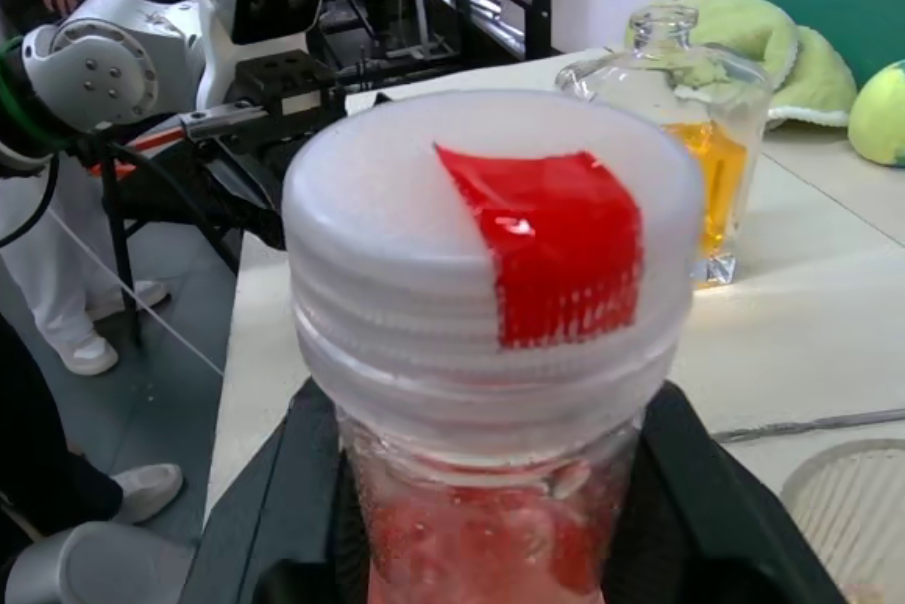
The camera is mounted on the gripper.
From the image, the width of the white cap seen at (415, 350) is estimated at 3.7 centimeters.
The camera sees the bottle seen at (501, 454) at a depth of 5.7 centimeters.
